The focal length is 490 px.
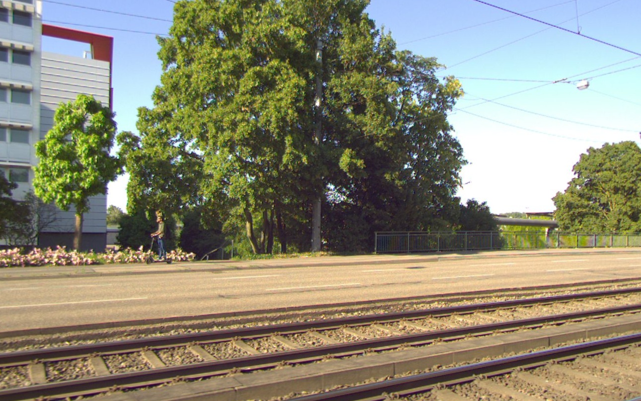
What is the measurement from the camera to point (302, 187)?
81.3 ft

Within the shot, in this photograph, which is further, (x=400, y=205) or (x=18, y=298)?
(x=400, y=205)

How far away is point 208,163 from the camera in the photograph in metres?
22.8

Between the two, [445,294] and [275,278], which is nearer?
[445,294]

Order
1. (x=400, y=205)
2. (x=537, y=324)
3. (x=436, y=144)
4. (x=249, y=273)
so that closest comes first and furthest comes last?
(x=537, y=324)
(x=249, y=273)
(x=400, y=205)
(x=436, y=144)

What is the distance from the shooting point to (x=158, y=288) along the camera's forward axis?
11.8m

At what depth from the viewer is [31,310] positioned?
8.58 m

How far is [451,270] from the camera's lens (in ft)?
55.1

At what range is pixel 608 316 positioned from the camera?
28.1ft

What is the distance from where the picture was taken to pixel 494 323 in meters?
8.26

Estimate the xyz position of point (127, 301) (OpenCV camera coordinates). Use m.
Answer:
(-3.93, 1.98, 9.71)

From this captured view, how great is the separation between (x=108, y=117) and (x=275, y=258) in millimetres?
9478

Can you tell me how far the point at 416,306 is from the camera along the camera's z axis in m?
9.37

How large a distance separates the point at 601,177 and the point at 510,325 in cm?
5618

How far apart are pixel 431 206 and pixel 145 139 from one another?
64.9 feet

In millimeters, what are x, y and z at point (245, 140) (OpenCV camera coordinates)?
(-3178, -2411, 20617)

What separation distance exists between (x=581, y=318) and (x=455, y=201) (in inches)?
1133

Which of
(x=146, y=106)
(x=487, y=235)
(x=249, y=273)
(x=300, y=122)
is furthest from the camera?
(x=487, y=235)

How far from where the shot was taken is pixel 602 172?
2104 inches

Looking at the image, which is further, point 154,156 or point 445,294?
point 154,156

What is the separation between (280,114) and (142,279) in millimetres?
10119

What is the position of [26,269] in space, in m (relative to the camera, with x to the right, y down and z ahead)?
(-9.46, 2.13, 15.22)

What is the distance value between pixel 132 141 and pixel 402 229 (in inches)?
625
